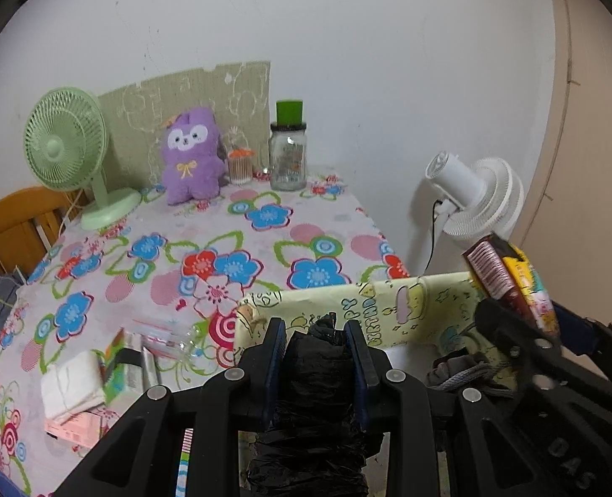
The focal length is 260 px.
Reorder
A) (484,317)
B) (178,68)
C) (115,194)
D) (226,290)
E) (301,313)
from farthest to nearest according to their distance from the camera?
(115,194)
(178,68)
(226,290)
(301,313)
(484,317)

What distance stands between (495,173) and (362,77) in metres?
0.422

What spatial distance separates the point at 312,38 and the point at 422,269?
89.6 cm

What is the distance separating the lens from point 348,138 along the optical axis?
24.49 inches

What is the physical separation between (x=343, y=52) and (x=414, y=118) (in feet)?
0.877

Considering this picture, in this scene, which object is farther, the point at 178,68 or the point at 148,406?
the point at 178,68

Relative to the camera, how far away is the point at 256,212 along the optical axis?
45.6 cm

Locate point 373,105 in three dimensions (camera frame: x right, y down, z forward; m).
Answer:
(0.170, -0.369, 0.574)

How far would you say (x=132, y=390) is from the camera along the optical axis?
154mm

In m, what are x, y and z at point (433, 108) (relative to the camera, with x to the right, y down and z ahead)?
(0.356, -0.401, 0.590)

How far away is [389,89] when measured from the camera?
0.550 metres

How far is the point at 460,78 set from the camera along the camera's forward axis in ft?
1.746

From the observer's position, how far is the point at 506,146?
67.9cm

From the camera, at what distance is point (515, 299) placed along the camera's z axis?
87 mm

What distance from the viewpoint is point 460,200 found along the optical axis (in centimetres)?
58.0

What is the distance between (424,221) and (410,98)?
42.6cm

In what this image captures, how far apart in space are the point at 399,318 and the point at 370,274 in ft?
0.447

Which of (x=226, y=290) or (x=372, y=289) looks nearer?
(x=372, y=289)

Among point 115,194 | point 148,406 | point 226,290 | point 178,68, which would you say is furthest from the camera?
point 115,194

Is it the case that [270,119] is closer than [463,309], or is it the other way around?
[463,309]

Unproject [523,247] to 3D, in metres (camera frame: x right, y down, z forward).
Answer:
(0.947, -0.019, 0.837)

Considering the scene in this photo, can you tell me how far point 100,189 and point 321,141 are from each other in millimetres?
552

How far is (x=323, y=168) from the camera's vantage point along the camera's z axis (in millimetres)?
648
